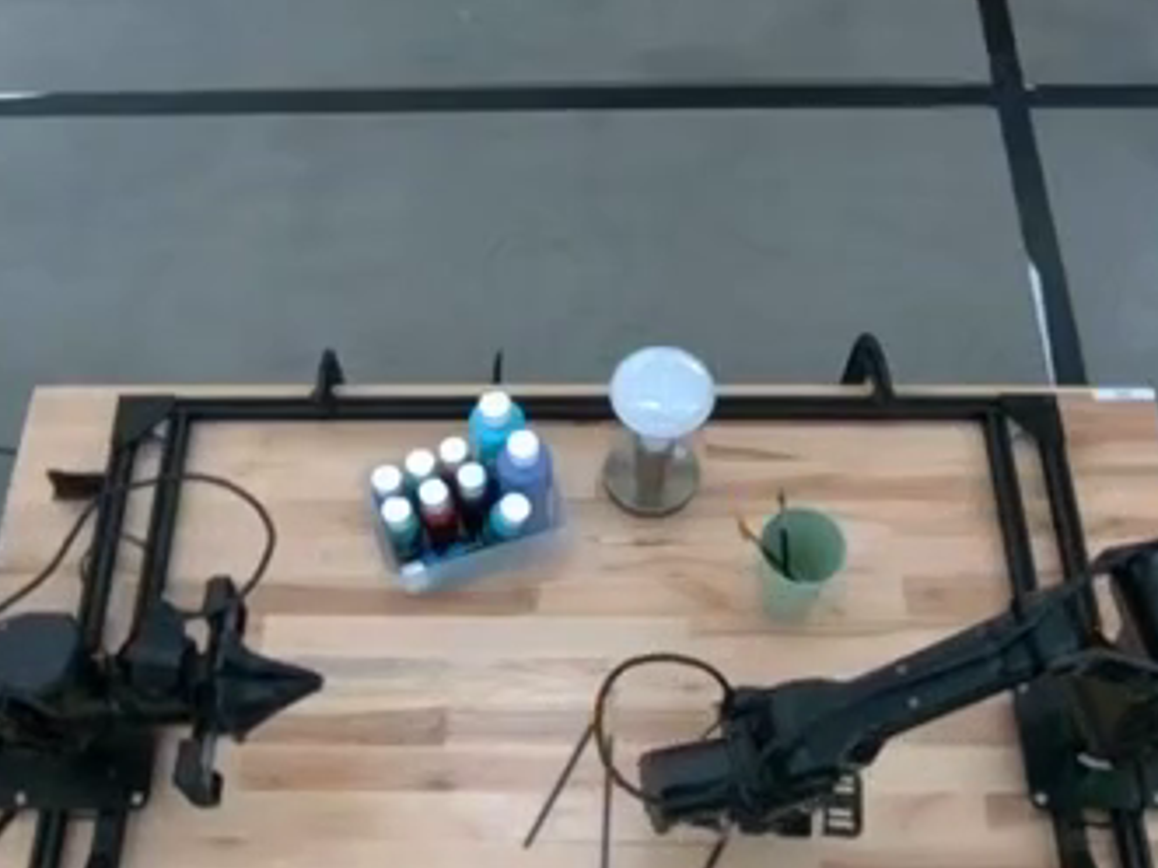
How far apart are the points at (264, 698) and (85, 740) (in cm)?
18.3
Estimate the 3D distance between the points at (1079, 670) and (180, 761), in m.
0.607
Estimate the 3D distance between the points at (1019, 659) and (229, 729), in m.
0.563
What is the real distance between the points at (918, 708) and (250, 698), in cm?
48.4
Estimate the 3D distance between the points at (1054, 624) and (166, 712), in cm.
62.7
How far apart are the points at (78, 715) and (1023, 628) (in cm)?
67.3
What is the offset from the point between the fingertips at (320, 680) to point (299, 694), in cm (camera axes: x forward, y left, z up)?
-0.2, 1.6, -1.1
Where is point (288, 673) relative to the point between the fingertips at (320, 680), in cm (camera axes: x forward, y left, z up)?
-0.6, 2.3, 0.6
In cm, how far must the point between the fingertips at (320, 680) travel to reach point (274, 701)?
3.8
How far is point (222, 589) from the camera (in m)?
0.884
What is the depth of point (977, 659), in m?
0.695
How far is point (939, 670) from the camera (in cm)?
71.1
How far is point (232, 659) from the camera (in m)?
0.853
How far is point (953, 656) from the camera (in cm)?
70.6
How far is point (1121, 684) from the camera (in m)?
0.677
